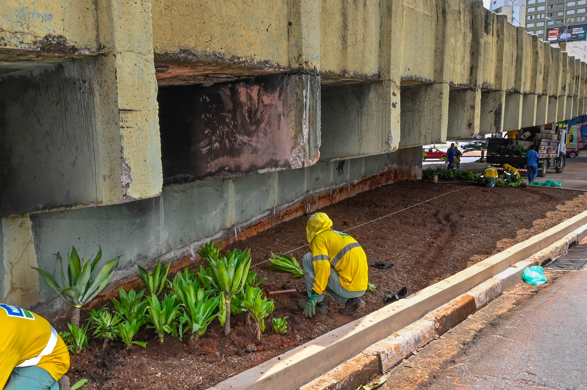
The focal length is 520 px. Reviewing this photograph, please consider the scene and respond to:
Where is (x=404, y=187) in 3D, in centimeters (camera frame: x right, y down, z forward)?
(262, -17, 1293)

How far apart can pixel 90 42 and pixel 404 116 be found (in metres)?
6.42

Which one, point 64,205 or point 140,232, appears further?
point 140,232

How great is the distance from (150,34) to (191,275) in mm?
3052

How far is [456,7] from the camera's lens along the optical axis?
8.72 metres

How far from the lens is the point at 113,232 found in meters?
5.24

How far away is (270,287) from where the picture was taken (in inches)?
232

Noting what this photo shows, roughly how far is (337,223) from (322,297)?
354 centimetres

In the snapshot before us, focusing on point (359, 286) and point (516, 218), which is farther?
point (516, 218)

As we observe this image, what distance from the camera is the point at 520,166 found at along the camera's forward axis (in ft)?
72.2

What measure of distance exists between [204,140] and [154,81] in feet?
6.37

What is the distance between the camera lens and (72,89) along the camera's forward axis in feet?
11.1

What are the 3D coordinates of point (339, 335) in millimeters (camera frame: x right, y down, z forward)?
(402, 1278, 4779)

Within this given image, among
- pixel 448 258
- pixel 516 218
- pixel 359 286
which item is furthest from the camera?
pixel 516 218

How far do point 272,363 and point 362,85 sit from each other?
4.07 metres

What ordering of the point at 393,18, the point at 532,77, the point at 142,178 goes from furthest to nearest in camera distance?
the point at 532,77 → the point at 393,18 → the point at 142,178

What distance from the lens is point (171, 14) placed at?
3747 millimetres

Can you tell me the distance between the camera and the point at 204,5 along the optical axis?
402cm

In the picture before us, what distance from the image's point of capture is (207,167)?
5370 mm

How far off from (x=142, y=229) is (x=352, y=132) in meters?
3.09

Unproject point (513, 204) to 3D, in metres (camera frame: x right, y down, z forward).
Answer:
(4.90, 0.22, 12.26)

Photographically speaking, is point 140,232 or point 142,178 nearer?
point 142,178

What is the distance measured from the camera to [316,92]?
5234 mm
